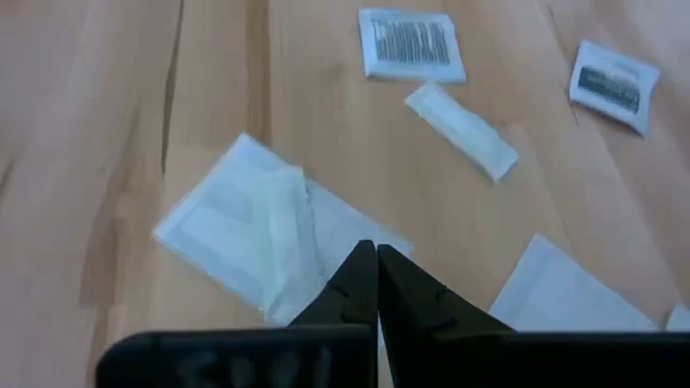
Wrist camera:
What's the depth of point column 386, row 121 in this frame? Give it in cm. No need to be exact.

Looks like 17 centimeters.

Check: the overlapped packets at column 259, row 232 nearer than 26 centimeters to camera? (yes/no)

Yes

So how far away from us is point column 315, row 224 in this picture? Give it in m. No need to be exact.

Point column 315, row 224 sits about 0.14 meters away.

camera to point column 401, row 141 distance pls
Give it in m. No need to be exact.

The camera is 0.17 meters from point column 401, row 141.

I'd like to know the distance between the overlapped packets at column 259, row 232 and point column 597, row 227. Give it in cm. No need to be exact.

Estimated: 15 centimeters.

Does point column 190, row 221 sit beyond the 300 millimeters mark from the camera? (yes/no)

No

